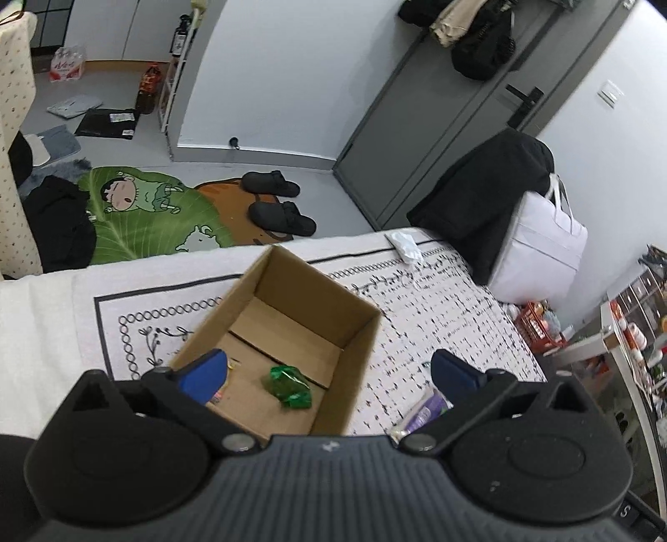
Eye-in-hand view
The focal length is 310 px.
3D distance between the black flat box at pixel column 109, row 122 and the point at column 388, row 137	1382 mm.
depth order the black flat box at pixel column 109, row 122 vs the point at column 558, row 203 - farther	The black flat box at pixel column 109, row 122.
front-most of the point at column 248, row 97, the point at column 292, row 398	The point at column 292, row 398.
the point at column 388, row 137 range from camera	1422 mm.
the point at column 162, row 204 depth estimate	982 mm.
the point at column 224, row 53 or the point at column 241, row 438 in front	The point at column 241, row 438.
